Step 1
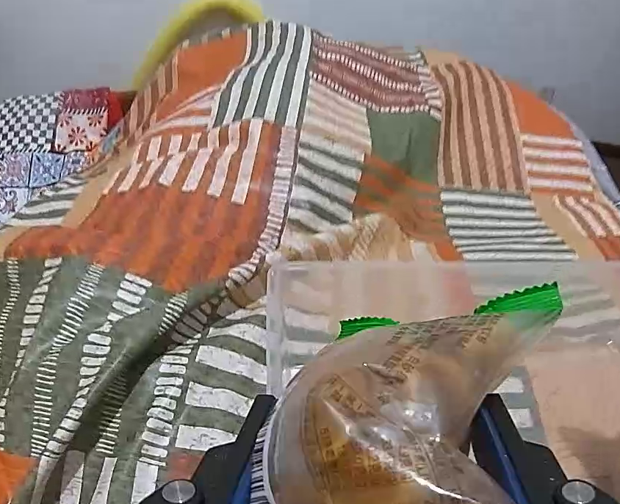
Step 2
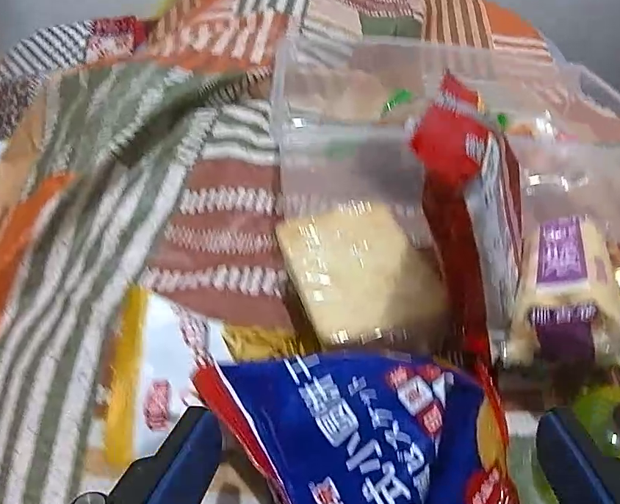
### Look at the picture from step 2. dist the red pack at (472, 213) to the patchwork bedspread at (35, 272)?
0.257 m

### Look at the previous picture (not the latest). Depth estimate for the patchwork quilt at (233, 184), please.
0.428 m

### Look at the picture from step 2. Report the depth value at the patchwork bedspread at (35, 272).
0.252 m

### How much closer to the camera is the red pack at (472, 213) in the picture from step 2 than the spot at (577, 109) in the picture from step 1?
1.541 m

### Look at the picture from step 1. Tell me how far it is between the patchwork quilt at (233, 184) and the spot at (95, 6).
1.194 m

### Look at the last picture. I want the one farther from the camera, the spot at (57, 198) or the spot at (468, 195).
The spot at (57, 198)

